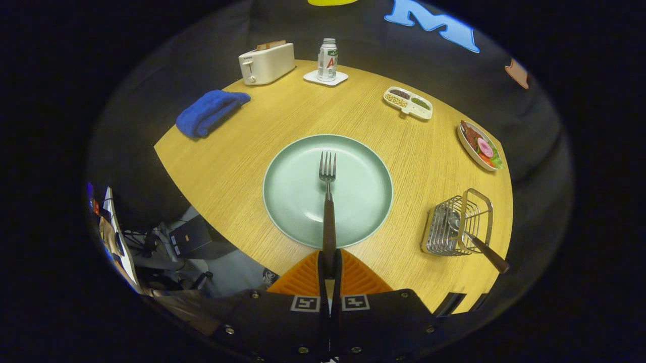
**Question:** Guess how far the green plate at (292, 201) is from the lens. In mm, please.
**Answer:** 258 millimeters

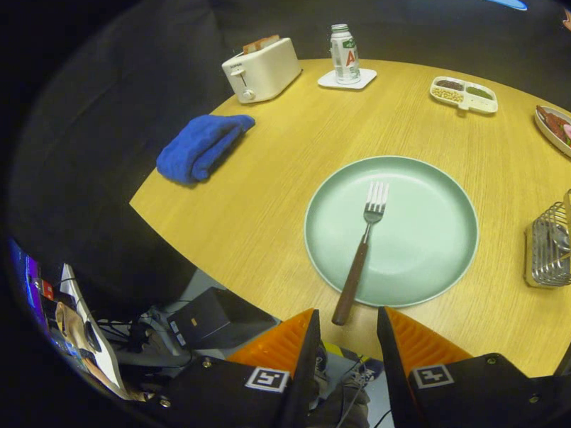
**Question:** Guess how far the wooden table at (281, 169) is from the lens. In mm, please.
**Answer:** 384 millimeters

